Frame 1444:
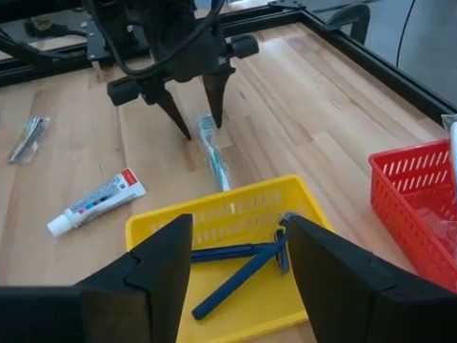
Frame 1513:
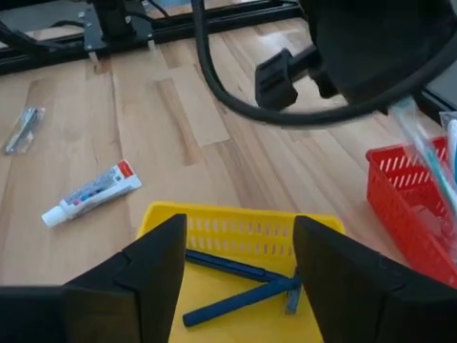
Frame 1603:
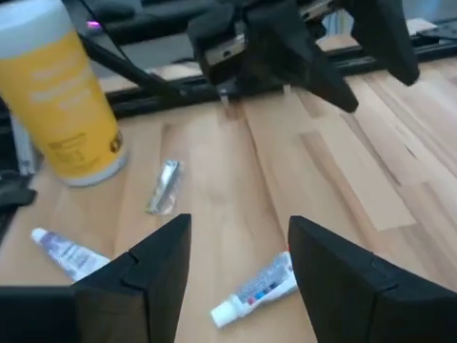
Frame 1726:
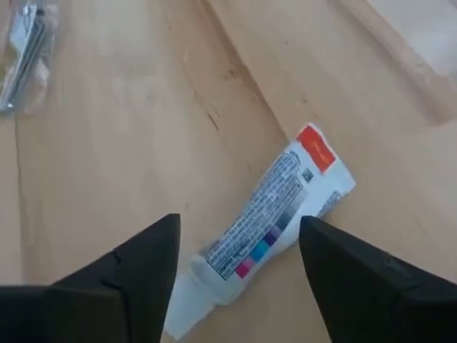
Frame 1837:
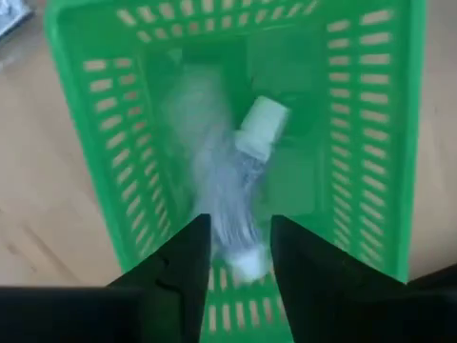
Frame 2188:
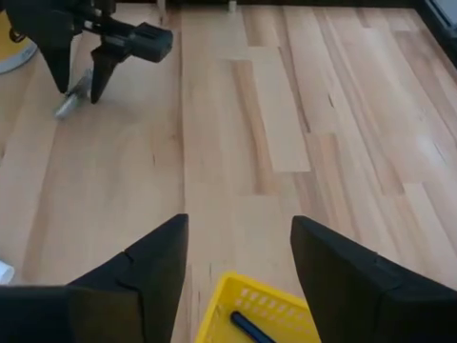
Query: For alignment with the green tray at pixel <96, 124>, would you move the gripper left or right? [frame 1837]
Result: left
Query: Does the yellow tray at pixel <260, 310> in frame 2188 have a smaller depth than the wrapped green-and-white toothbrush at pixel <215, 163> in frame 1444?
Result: yes
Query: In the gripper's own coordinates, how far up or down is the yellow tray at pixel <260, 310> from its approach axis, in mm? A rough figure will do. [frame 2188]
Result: down by 123 millimetres
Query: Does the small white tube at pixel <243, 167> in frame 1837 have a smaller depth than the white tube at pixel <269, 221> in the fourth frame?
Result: no
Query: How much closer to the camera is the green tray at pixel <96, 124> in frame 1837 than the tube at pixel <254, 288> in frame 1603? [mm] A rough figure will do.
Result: 159 millimetres
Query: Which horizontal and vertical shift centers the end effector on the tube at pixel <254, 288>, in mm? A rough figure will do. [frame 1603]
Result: right by 21 millimetres and down by 130 millimetres
